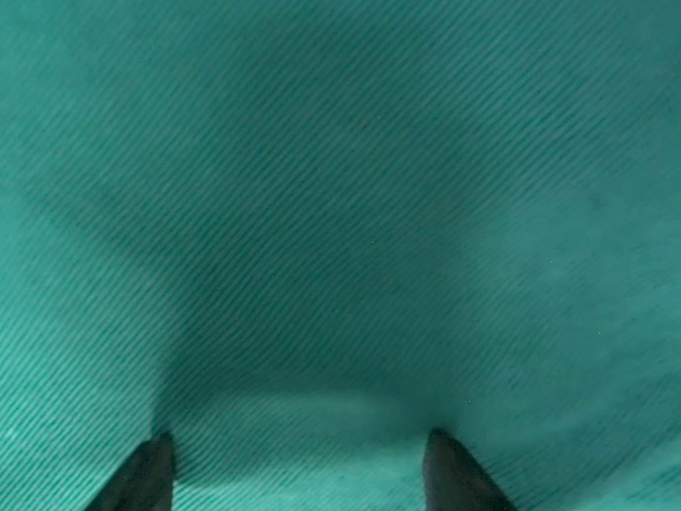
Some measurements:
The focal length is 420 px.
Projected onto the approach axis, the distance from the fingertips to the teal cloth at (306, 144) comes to 2cm.
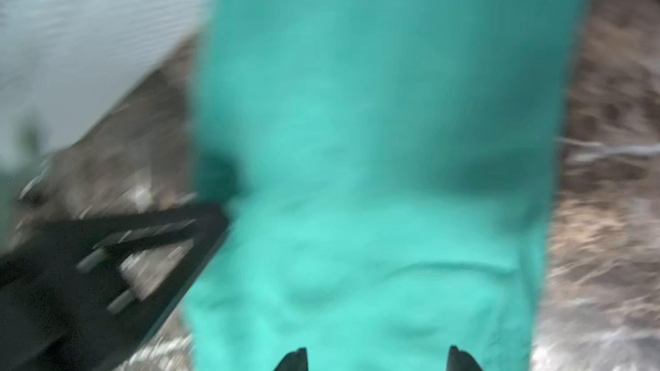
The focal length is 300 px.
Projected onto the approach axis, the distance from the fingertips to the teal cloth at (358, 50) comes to 10cm.
